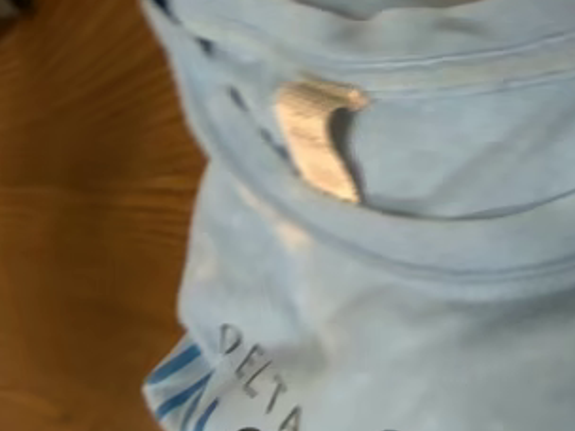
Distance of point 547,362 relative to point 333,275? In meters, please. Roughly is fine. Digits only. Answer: 0.07
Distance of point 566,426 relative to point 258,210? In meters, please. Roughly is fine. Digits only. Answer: 0.12
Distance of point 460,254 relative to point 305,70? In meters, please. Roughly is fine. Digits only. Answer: 0.07
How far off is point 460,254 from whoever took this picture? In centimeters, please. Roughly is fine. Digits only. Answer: 16
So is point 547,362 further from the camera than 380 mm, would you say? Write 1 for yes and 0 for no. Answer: 0
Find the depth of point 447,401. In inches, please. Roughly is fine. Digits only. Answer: 7
